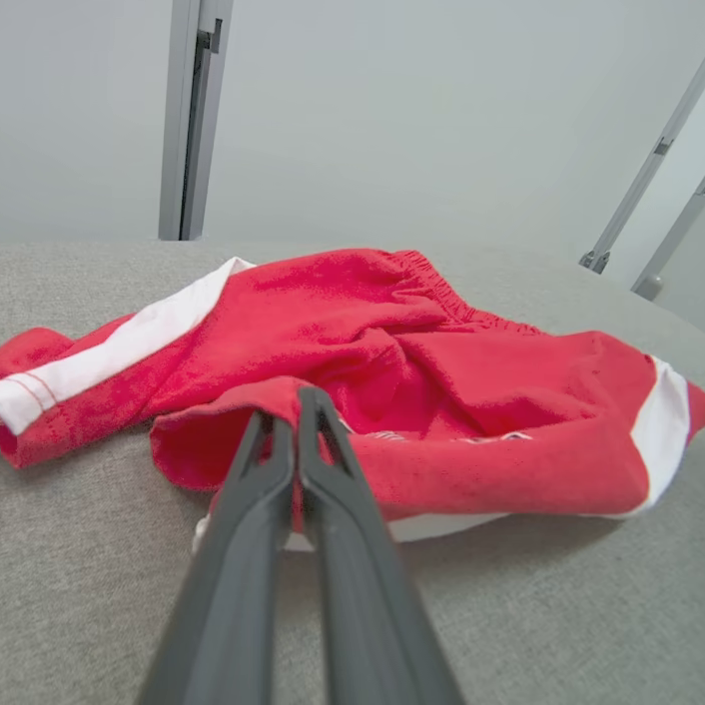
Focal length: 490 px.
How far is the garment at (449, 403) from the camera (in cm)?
22.3
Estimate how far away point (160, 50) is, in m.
0.53
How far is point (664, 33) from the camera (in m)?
0.84
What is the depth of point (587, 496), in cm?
18.1
